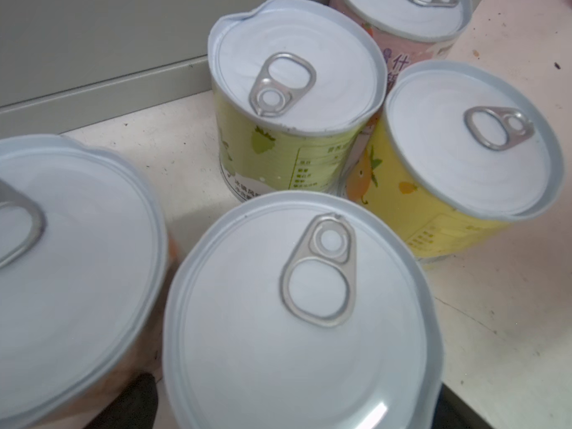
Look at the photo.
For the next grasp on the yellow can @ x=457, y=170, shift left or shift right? right
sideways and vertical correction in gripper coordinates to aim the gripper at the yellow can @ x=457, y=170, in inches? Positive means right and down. [+2.6, -2.3]
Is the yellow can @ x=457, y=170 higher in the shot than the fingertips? yes
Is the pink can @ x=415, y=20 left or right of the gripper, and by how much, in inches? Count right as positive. +2.7
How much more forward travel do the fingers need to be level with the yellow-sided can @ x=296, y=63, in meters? 0.072
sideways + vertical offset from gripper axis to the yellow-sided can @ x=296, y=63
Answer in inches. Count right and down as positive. [+0.3, -3.7]
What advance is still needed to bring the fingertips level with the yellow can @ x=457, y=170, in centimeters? 4.1
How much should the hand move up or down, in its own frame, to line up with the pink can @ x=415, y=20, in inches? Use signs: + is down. -4.5
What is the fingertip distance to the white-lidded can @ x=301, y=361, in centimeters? 2.9
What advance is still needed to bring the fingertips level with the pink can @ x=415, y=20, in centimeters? 11.0
